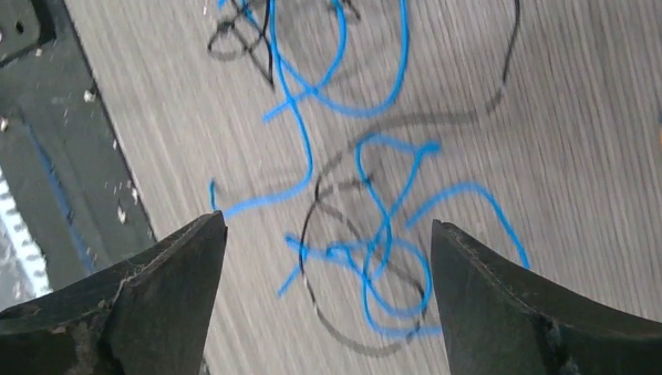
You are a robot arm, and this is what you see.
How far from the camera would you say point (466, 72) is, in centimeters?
17.6 centimeters or so.
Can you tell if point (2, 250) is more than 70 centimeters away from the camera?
no
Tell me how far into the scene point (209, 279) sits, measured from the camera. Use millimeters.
It's roughly 136 millimeters from the lens.
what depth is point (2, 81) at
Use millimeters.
About 277 millimeters from the camera.
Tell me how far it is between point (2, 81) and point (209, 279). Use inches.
roughly 9.0 inches
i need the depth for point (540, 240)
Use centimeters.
I'd say 18.4 centimeters.
